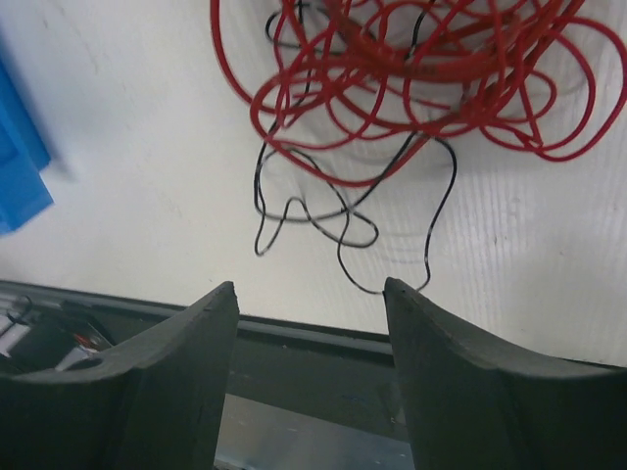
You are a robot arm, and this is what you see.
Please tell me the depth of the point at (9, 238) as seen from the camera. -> 41.4 cm
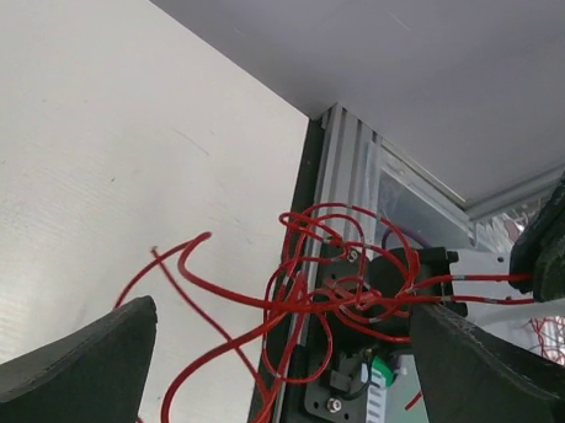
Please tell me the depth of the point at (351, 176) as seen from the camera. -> 62.4 cm
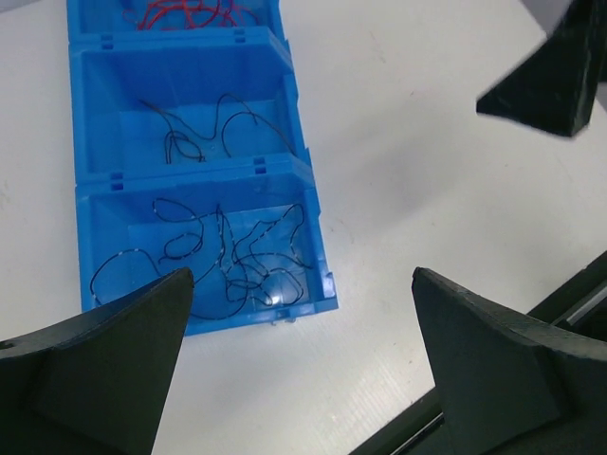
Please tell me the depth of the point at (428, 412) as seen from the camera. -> 44.8 cm
